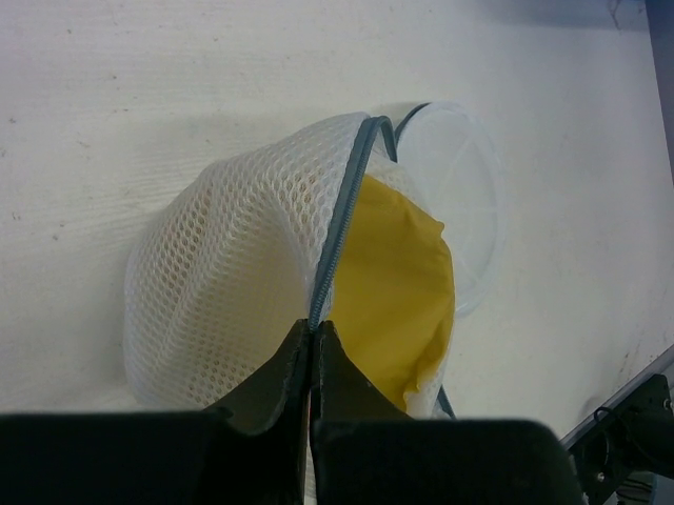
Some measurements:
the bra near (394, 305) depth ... 20.6 centimeters
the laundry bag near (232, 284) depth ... 16.0 centimeters
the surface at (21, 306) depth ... 19.3 centimeters
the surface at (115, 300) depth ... 21.3 centimeters
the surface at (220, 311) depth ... 16.4 centimeters
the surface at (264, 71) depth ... 26.3 centimeters
